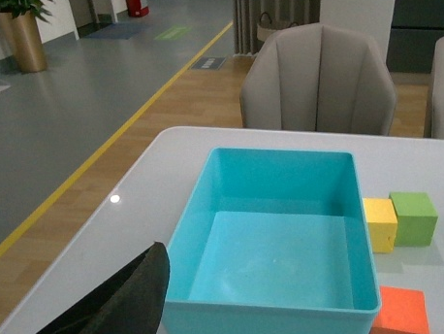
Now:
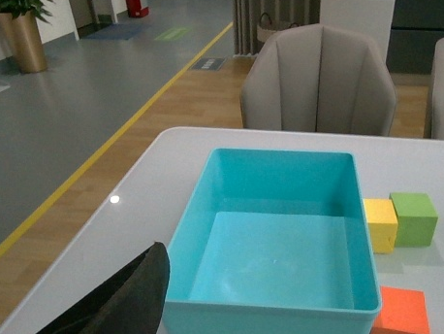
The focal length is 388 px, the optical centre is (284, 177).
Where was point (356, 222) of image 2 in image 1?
[355, 222]
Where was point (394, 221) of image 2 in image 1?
[393, 221]
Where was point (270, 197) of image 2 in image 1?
[270, 197]
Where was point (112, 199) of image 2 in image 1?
[112, 198]
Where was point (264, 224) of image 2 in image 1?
[263, 224]
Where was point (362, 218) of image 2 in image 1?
[361, 218]
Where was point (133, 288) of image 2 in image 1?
on the gripper
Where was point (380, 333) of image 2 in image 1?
[380, 333]
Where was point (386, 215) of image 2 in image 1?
[385, 214]
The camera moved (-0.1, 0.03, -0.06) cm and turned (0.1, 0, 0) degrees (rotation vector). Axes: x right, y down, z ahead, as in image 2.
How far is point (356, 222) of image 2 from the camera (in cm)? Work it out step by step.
Match in image 1: (355, 222)
Lens distortion: small
Corrected for the turn = (355, 222) rotated by (-0.1, 0, 0) degrees = (355, 223)
Shift in x = 355 − 356 = -1 px, too small to triangulate
Depth ≈ 53.3 cm
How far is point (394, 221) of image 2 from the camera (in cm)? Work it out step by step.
Match in image 1: (393, 221)
Lens distortion: small
Corrected for the turn = (393, 221) rotated by (-0.1, 0, 0) degrees = (393, 222)
Shift in x = 393 − 394 = -1 px, too small to triangulate
Depth ≈ 55.2 cm
